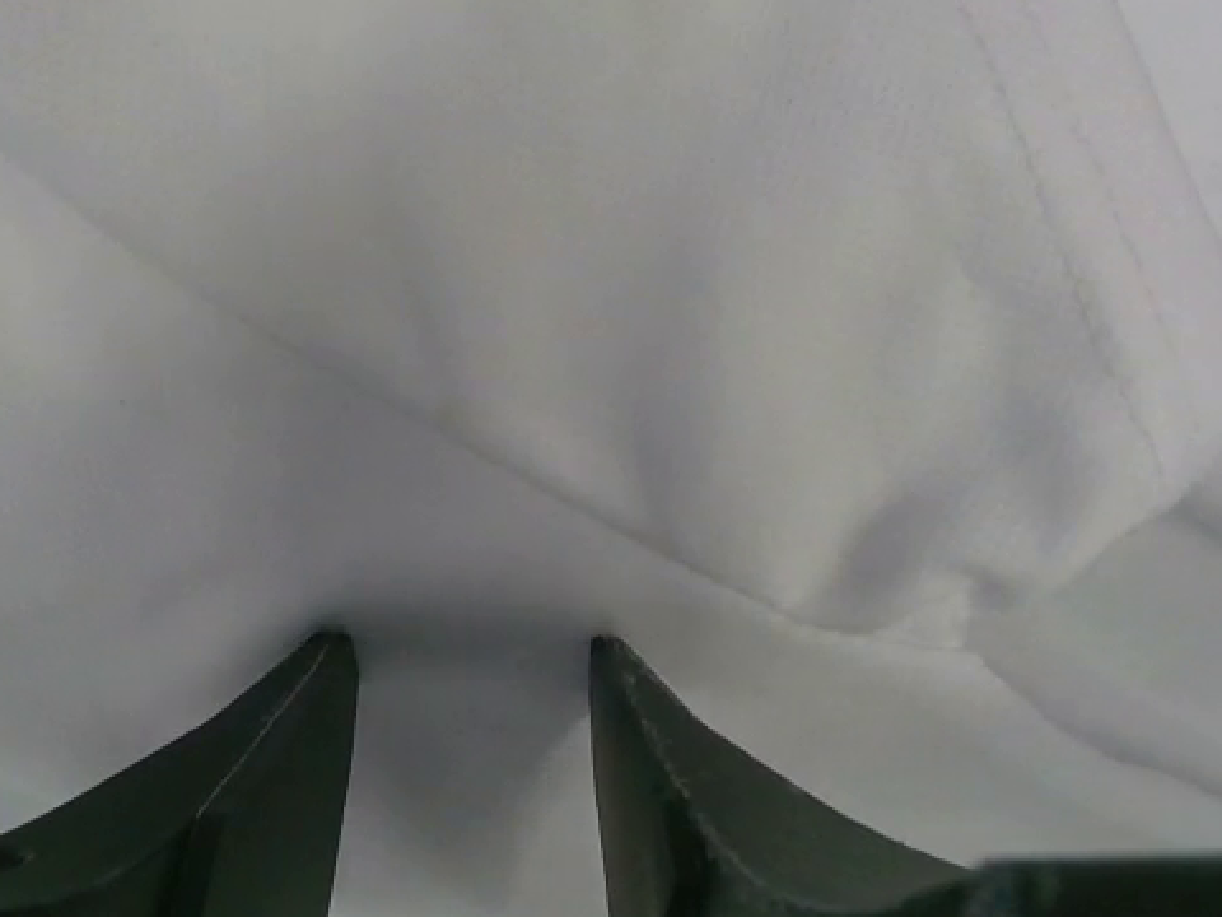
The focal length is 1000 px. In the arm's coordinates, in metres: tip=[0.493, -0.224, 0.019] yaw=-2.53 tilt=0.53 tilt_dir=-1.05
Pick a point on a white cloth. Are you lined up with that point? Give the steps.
White cloth: pixel (482, 271)
Where the gripper would land: (467, 638)
Error right in the image: about 0.002 m
Error up in the image: about 0.056 m
Image right, in the arm's axes = (cos(yaw), sin(yaw)) = (cos(-2.53), sin(-2.53)) = (-0.819, -0.574)
Image up, in the arm's axes = (-sin(yaw), cos(yaw)) = (0.574, -0.819)
Move = error right * image right + error up * image up = 0.002 * (-0.819, -0.574) + 0.056 * (0.574, -0.819) = (0.031, -0.047) m
Target = tip + move = (0.493, -0.224) + (0.031, -0.047) = (0.524, -0.271) m
Length of the move = sqrt(0.031^2 + (-0.047)^2) = 0.056 m
Lined up (within 0.02 m)? 0.056 >= 0.02, so no
